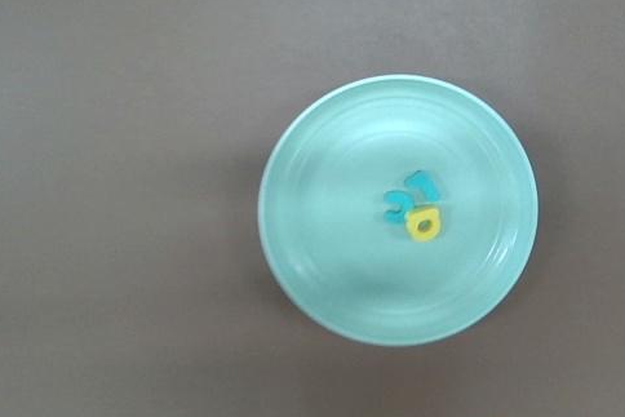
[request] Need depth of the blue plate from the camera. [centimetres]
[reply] 38.7 cm
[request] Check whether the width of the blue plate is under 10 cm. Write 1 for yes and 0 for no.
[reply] 0
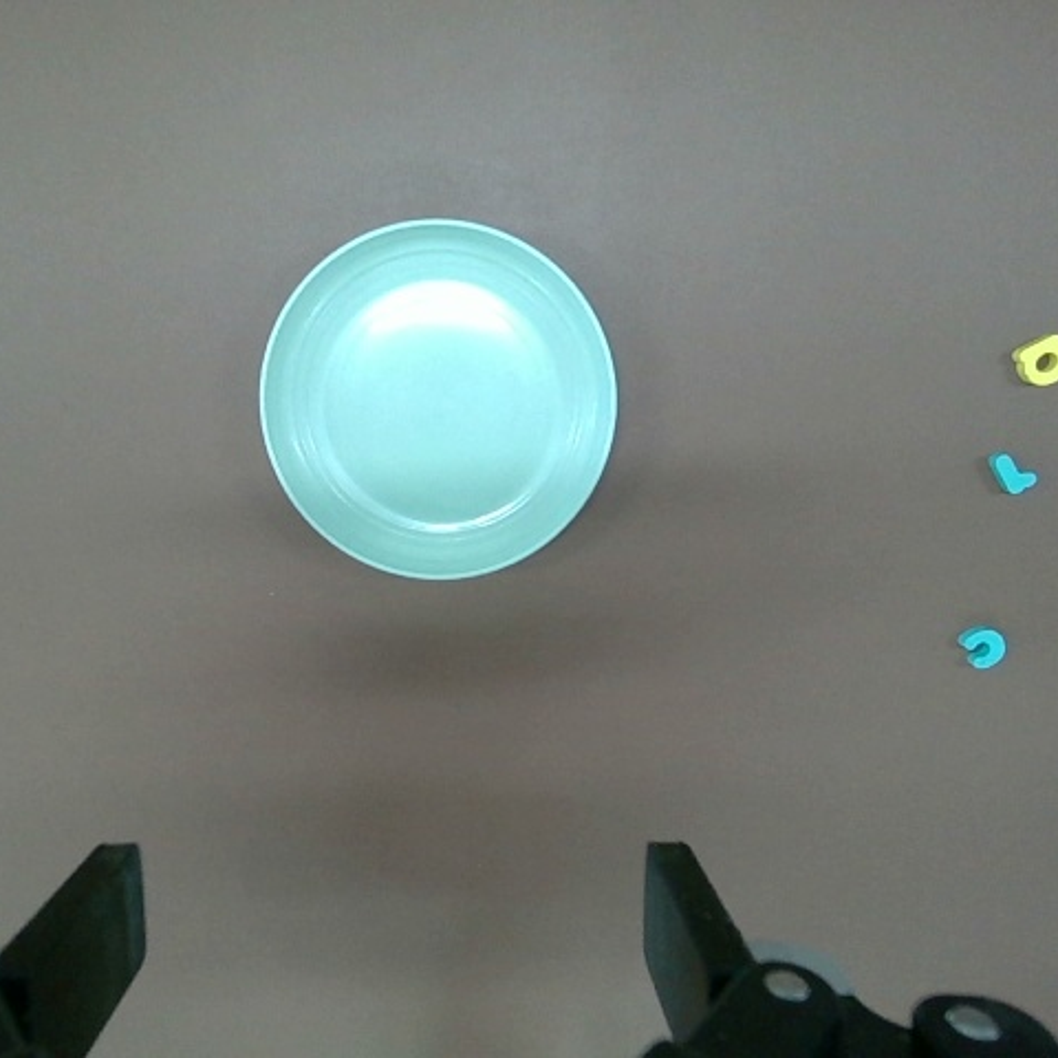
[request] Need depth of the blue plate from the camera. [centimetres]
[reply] 48.6 cm
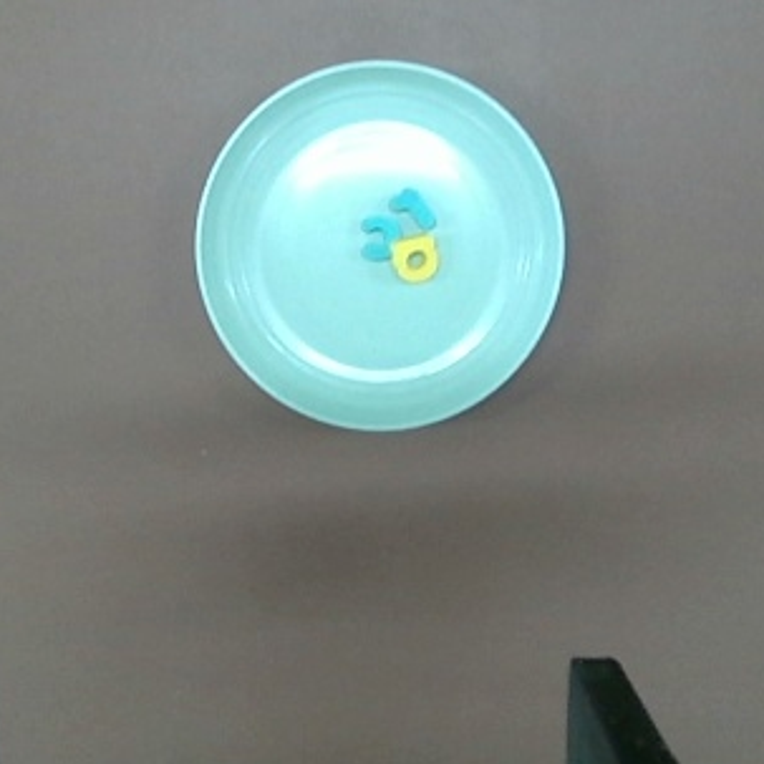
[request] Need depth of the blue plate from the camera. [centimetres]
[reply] 54.0 cm
